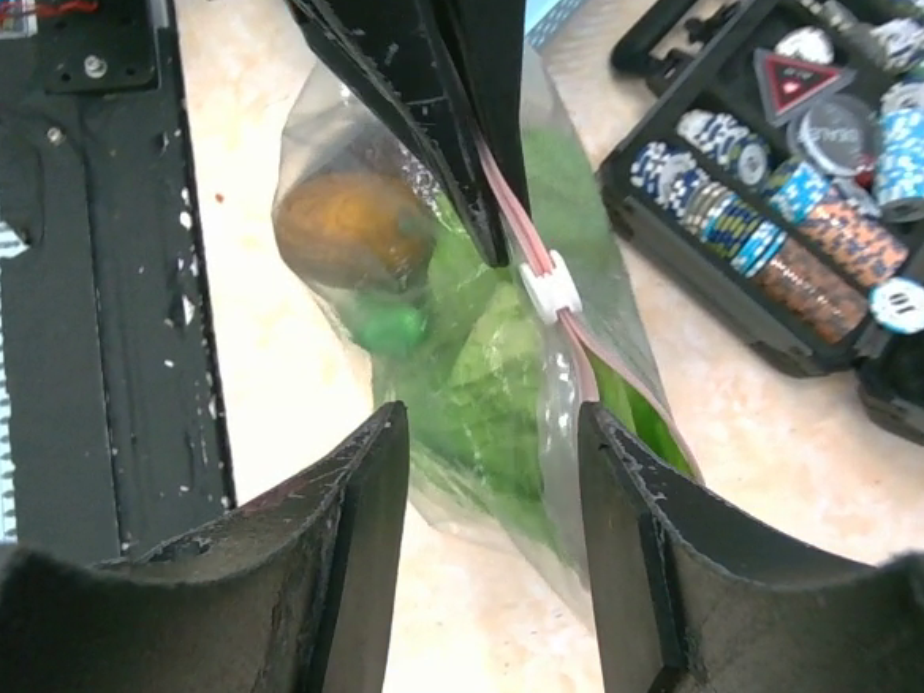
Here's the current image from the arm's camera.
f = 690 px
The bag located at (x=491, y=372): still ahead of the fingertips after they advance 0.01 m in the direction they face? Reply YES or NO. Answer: YES.
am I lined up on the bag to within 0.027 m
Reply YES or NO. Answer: YES.
